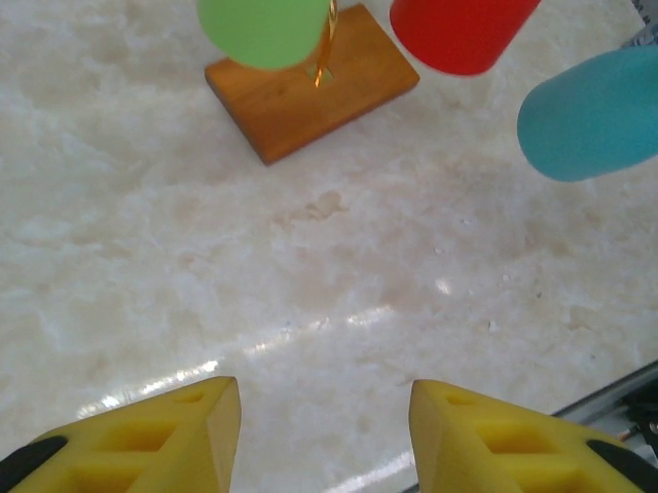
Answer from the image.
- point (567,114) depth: 263 millimetres.
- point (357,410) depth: 371 millimetres.
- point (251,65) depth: 255 millimetres.
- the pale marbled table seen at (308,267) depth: 398 millimetres.
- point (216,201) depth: 397 millimetres.
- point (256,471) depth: 340 millimetres.
